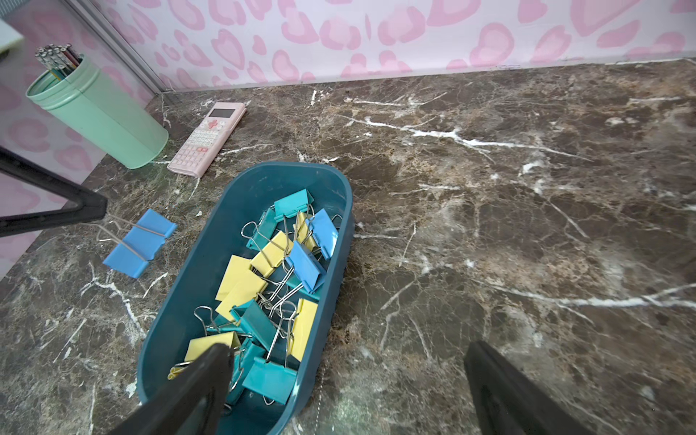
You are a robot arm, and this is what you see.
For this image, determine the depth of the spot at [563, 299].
It's 21.5 centimeters away.
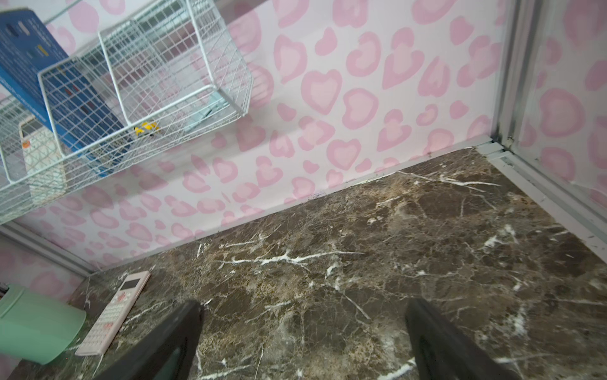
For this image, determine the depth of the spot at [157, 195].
It's 53.7 centimeters away.
